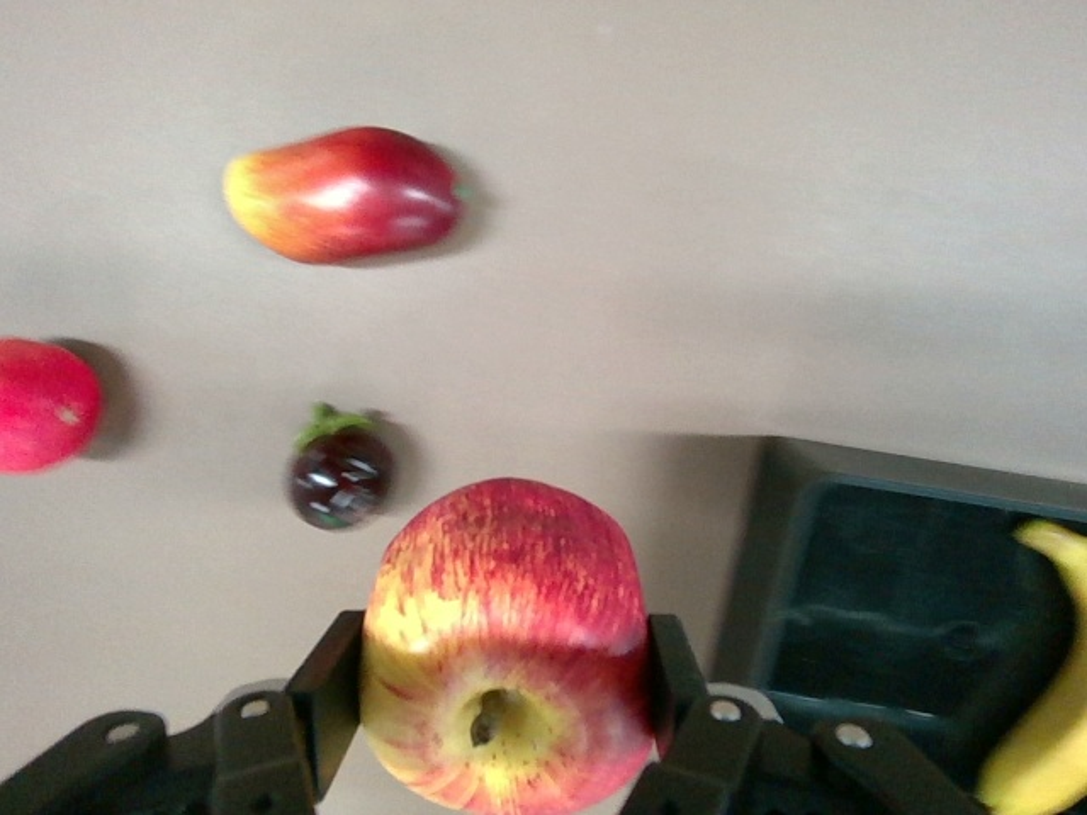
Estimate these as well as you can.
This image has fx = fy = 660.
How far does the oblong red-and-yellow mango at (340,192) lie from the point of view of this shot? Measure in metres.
0.312 metres.
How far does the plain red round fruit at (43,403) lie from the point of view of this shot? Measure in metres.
0.351 metres.
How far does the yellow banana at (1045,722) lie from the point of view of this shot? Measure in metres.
0.397 metres.
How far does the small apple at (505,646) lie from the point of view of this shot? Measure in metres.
0.132 metres.
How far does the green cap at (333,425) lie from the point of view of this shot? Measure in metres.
0.372 metres.
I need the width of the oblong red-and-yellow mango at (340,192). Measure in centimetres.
6.1 centimetres.
